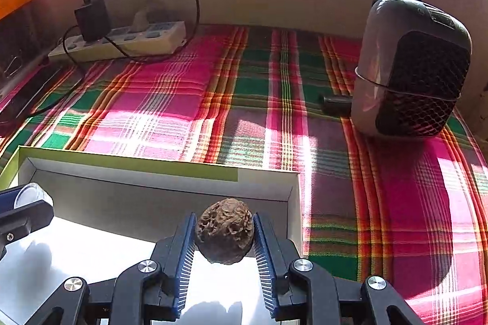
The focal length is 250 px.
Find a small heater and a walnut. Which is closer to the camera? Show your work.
Small heater: at (412, 69), depth ≈ 13.8 cm
Walnut: at (224, 227), depth ≈ 10.1 cm
Depths: 10.1 < 13.8
Closer to the camera: walnut
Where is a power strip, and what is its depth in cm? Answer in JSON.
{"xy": [161, 38], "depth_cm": 31.1}
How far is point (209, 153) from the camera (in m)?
0.204
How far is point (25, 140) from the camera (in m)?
0.234
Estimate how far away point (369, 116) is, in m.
0.182
